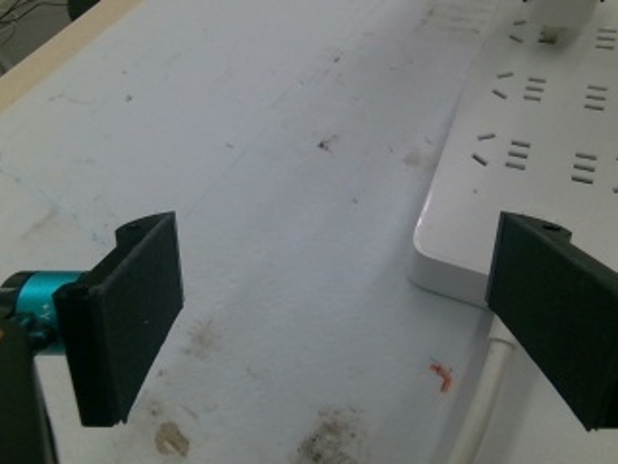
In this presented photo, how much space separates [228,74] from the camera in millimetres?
292

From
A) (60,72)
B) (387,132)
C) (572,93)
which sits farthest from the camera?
(60,72)

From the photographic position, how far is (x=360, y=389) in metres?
0.171

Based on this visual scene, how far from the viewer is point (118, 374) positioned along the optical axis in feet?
0.240

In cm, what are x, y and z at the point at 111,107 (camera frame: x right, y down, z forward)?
(-14.2, -8.9, 29.5)

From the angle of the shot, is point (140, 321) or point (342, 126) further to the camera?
point (342, 126)

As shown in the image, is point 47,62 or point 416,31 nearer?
point 416,31

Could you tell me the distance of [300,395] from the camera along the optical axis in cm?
17.3

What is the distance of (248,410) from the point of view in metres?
0.173

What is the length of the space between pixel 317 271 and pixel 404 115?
0.110 metres

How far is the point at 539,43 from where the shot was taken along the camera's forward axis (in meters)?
0.216

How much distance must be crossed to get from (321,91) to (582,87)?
0.140 meters

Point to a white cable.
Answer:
(477, 414)

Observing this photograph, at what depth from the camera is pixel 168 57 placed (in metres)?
0.315

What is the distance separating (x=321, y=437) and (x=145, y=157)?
0.194m

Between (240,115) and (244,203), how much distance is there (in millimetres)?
71

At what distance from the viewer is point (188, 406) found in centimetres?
17.7

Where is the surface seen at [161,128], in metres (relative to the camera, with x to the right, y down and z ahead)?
(-0.098, -0.068, 0.274)
